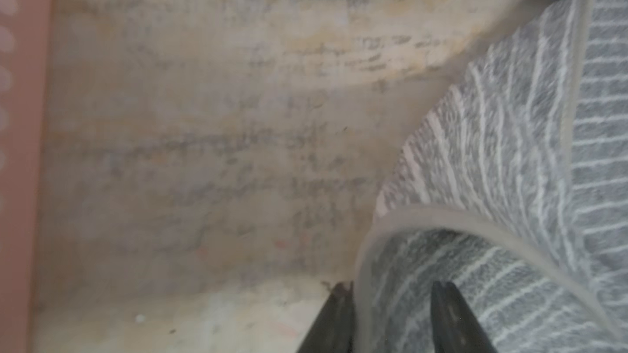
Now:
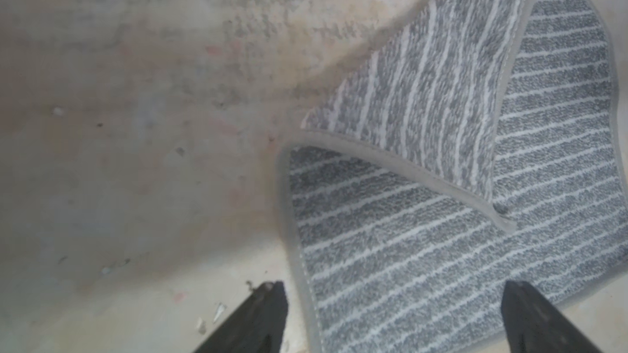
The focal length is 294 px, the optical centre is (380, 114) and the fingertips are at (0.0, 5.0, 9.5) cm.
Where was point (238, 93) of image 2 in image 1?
[301, 289]
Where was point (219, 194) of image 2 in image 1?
out of view
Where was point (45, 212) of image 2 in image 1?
out of view
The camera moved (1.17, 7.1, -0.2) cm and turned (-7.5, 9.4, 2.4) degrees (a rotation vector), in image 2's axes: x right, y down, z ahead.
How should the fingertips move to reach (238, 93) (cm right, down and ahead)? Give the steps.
Match in image 1: (301, 289)
Lens distortion: small
With the camera's turn undone = (301, 289) rotated by (7.5, -9.4, -2.4) degrees = (261, 252)
Disparity in y = 252 - 93 = 159 px
Pixels from centre = 252 - 114 = 138 px
Depth = (focal length * move down - pixels from centre * move ahead) / disparity = (294 * 7.1 - 138 * (-0.2)) / 159 = (2087.4 - (-27.6)) / 159 = 2115 / 159 = 13.3 cm
Right of the camera = (x - centre x) * depth / focal length = (238 - 380) * 13.3 / 294 = -6.4 cm
Down from the camera = (y - centre y) * depth / focal length = (93 - 114) * 13.3 / 294 = -1.0 cm
Offset = (right, down, depth) - fingertips = (-6.4, -1.0, 13.3) - (0.0, 5.0, 9.5) = (-6.4, -6.0, 3.8) cm
Would the fingertips close on that exact spot? no
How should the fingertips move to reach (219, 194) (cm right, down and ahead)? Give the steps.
Match in image 1: out of view, so can't triangulate
Depth by eye: about 13.6 cm
Right of the camera: about -7.5 cm
Down from the camera: about 3.5 cm
Offset = (right, down, depth) - fingertips = (-7.5, 3.5, 13.6) - (0.0, 5.0, 9.5) = (-7.5, -1.5, 4.1) cm
Would the fingertips close on that exact spot? no
